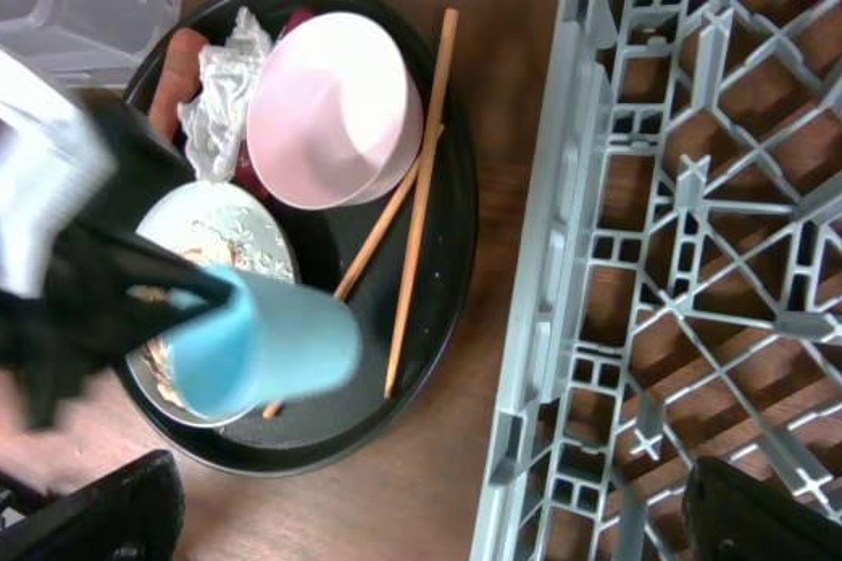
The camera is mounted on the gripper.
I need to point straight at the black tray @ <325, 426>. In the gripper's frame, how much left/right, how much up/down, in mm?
Shift 73 millimeters to the left and 171 millimeters down.
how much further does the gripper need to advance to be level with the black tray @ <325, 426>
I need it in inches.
8.8 inches.
